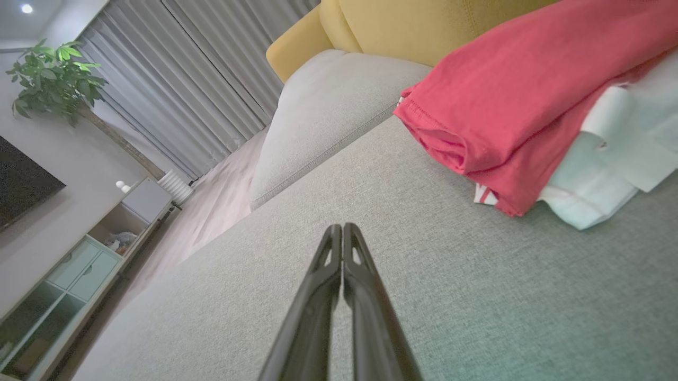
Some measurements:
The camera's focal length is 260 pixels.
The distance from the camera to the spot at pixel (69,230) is 209 centimetres.
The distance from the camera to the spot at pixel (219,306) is 27 centimetres.
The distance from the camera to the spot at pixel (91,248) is 188 centimetres.
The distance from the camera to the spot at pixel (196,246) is 172 centimetres.
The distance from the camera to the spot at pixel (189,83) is 321 centimetres.
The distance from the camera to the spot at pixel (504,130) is 15 centimetres.
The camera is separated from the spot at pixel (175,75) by 314 centimetres.
